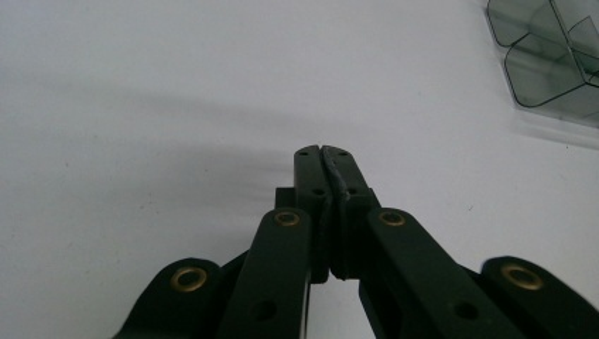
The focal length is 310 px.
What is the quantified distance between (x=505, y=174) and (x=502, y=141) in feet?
0.089

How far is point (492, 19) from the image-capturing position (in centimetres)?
27.4

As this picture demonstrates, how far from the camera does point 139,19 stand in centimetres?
15.3

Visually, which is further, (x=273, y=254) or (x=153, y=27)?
(x=153, y=27)

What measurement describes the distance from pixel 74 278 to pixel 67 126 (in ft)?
0.201

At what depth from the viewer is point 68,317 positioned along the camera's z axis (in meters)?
0.106

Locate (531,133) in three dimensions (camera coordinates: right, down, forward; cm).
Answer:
(18.7, -2.8, 24.2)

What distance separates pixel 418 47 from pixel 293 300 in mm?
226

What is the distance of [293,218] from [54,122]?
11.4cm

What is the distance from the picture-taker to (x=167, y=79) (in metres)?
0.148

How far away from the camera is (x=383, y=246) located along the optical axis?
0.067 metres

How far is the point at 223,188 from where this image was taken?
13.9cm

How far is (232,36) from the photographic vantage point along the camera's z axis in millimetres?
169

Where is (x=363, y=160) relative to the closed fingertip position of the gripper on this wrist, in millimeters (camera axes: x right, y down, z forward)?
(26, -12, 60)

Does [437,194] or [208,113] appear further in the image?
[437,194]

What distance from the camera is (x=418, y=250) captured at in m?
0.065

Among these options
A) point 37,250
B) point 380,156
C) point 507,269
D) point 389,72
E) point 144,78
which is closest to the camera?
point 507,269

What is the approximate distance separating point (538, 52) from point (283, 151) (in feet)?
0.746

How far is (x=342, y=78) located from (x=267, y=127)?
0.206 feet

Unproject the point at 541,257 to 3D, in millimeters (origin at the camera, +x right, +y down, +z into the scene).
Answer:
(160, 58, 199)

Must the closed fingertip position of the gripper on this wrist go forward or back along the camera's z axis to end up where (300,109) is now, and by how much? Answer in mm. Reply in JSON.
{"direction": "forward", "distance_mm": 56}

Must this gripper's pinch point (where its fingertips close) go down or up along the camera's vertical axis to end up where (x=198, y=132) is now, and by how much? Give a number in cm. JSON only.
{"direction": "up", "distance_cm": 2.4}

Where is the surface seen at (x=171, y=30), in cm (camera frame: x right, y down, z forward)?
(-6.5, -7.2, 15.7)

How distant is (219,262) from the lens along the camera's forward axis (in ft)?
0.421

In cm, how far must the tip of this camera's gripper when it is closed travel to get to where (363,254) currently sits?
3.6

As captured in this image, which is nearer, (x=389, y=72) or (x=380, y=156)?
(x=380, y=156)

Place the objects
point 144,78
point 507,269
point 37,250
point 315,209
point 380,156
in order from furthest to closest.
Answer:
point 380,156 > point 144,78 > point 37,250 > point 315,209 > point 507,269
